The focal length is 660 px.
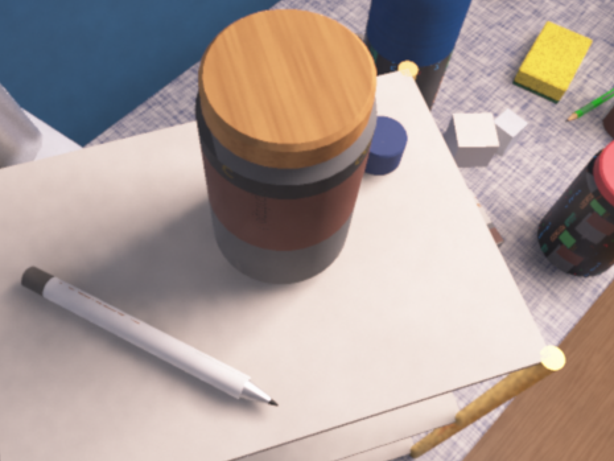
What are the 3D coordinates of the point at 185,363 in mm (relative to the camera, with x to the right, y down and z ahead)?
(-57, 62, 306)

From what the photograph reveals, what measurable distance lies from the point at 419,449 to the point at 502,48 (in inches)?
20.34

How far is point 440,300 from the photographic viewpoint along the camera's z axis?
1.109 ft

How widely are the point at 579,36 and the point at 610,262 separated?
30.7 centimetres

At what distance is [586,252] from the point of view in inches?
26.12

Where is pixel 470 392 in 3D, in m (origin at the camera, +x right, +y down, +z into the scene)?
(0.158, 0.158, 0.653)

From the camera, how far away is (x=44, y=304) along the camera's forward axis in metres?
0.325

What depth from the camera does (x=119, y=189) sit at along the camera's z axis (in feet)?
1.167

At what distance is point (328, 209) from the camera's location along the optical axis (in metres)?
0.270

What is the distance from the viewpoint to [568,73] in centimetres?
79.8

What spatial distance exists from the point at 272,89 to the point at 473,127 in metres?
0.543

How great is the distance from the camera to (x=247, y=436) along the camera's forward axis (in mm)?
303

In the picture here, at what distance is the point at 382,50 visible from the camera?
627 mm
